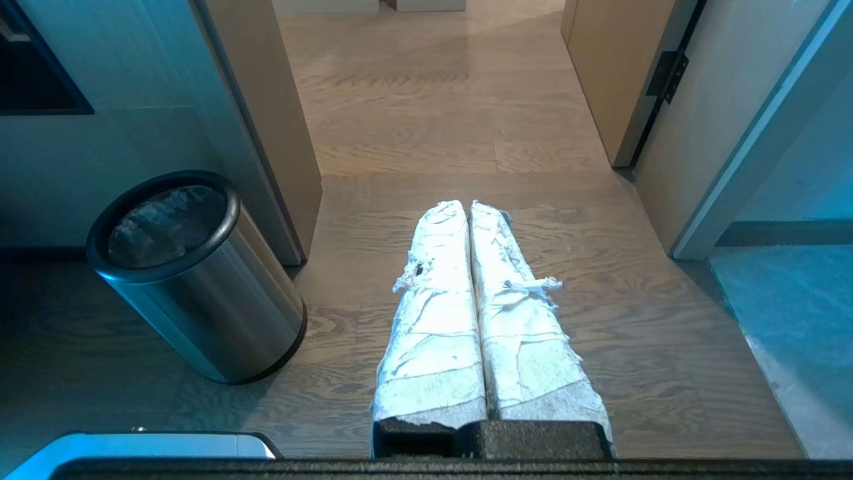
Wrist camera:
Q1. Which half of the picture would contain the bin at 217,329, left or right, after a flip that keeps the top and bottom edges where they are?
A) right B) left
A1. A)

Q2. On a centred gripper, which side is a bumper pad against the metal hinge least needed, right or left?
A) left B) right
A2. A)

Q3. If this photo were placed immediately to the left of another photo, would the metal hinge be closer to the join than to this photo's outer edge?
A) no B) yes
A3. B)

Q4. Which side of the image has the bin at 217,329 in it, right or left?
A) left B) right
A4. A)

